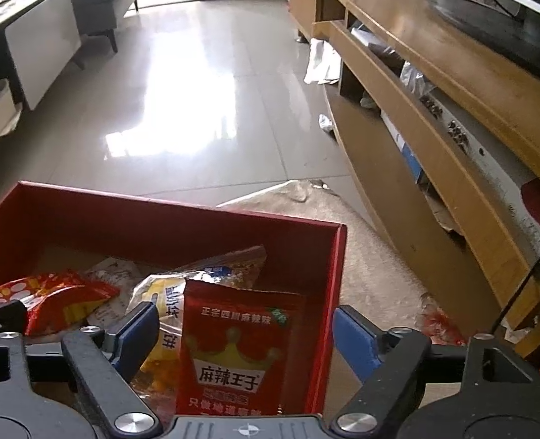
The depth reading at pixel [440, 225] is 54.5 cm.
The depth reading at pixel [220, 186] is 80.1 cm.
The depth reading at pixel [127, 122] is 100.3 cm.
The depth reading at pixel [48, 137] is 96.5 cm.
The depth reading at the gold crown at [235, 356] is 18.3 cm.
